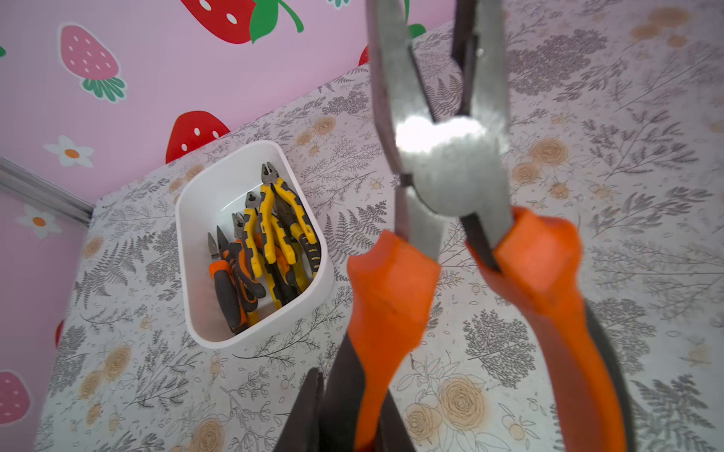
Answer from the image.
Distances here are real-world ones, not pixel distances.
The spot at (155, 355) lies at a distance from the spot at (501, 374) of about 40.3 cm.
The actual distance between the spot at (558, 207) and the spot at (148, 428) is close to 51.3 cm.
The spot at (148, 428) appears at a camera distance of 28.9 cm.
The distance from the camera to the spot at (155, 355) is 32.8 cm.
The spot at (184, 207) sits 33.4 cm from the camera.
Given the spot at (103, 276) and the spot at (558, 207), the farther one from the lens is the spot at (103, 276).
